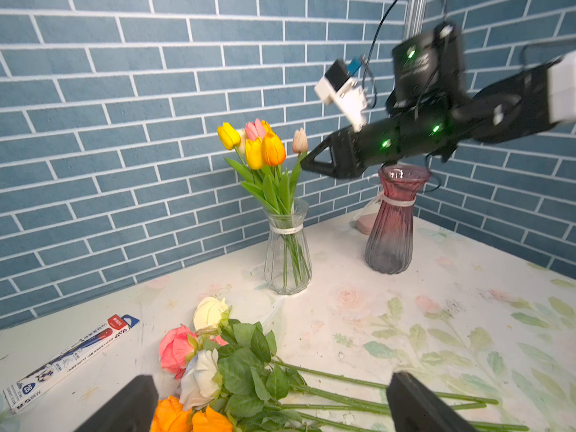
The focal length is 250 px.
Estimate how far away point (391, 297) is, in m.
0.51
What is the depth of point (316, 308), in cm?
50.3
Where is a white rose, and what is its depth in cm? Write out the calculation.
Location: (199, 381)
Opposite edges: (181, 380), (218, 379)
Size in pixels = √((218 - 181)² + (380 - 379)²) = 37 px
Real size ≈ 4.8 cm
Depth = focal length × real size / size in pixels = 250 × 4.8 / 37 = 32.4 cm
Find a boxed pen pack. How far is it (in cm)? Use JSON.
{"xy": [27, 390], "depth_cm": 39.0}
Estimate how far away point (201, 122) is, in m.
0.56
